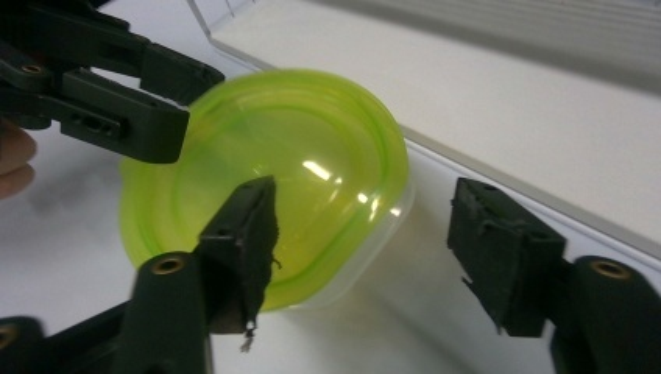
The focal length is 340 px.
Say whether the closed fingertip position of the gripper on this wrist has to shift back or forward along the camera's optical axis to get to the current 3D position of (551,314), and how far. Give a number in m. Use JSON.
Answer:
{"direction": "back", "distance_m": 0.044}

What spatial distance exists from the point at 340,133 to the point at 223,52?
213 millimetres

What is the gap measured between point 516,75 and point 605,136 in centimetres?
5.6

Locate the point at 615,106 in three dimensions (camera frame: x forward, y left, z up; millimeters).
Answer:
(165, -140, 39)

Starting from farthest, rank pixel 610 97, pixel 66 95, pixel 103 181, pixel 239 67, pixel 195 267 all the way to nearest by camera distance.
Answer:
1. pixel 239 67
2. pixel 103 181
3. pixel 610 97
4. pixel 66 95
5. pixel 195 267

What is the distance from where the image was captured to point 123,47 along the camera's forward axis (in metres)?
0.166

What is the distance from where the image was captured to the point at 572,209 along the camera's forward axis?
0.145m

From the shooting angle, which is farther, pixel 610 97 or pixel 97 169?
pixel 97 169

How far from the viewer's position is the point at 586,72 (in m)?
0.181

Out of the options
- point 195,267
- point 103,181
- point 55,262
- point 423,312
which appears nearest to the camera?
point 195,267

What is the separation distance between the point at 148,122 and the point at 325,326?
10.7 centimetres

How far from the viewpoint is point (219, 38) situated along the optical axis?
27.6 cm

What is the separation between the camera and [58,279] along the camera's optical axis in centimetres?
18.8

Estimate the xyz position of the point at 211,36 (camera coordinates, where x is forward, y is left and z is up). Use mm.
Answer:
(281, 99, 125)

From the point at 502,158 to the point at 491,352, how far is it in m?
0.087

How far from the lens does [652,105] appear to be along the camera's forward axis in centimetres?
16.1

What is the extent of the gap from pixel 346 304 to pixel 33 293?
174 millimetres

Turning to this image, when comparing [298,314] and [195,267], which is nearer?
[195,267]

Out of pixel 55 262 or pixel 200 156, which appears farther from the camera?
pixel 55 262

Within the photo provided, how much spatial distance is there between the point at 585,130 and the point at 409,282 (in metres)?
0.112

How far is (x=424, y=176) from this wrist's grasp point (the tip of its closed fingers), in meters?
0.082

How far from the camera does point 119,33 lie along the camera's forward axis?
0.540ft

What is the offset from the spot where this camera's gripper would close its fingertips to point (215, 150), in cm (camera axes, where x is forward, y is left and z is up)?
(2.2, 5.4, 2.1)

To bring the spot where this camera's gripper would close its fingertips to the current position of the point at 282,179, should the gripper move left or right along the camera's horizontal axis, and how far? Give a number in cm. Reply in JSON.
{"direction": "left", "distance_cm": 2.6}

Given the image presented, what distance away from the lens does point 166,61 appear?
0.554 ft

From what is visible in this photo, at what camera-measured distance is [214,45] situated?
28.5 cm

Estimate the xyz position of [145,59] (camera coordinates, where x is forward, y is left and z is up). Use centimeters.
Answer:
(17.0, 9.3, 6.4)
